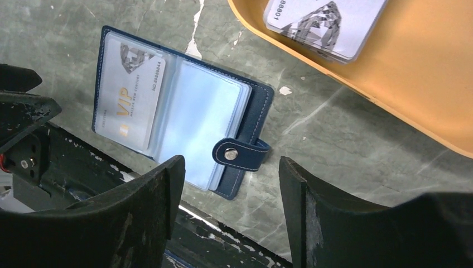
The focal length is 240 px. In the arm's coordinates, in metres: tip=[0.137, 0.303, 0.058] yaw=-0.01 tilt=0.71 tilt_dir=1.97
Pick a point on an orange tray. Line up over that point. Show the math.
Orange tray: at (409, 72)
Spot straight below the gripper: (243, 152)
Error right in the picture ≈ 0.100 m
Error up in the picture ≈ 0.055 m
Picture right, in the arm's axes = (cos(yaw), sin(yaw)) = (cos(-0.01), sin(-0.01)) = (1.000, -0.010)
Picture up, in the arm's axes = (-sin(yaw), cos(yaw)) = (0.010, 1.000)
Move = error right × picture right + error up × picture up = 0.100 × (1.000, -0.010) + 0.055 × (0.010, 1.000) = (0.101, 0.054) m
Goal = tip + move = (0.137, 0.303) + (0.101, 0.054) = (0.238, 0.357) m
Length of the move = √(0.101² + 0.054²) = 0.115 m
Lined up to begin with (within 0.02 m)? 0.115 ≥ 0.02, so no
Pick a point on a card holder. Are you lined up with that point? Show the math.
Card holder: at (178, 107)
Spot straight below the gripper: (243, 152)
Error right in the picture ≈ -0.062 m
Error up in the picture ≈ 0.027 m
Picture right, in the arm's axes = (cos(yaw), sin(yaw)) = (cos(-0.01), sin(-0.01)) = (1.000, -0.010)
Picture up, in the arm's axes = (-sin(yaw), cos(yaw)) = (0.010, 1.000)
Move = error right × picture right + error up × picture up = -0.062 × (1.000, -0.010) + 0.027 × (0.010, 1.000) = (-0.062, 0.028) m
Goal = tip + move = (0.137, 0.303) + (-0.062, 0.028) = (0.075, 0.331) m
Length of the move = √((-0.062)² + 0.028²) = 0.068 m
Lined up (within 0.02 m)? 0.068 ≥ 0.02, so no
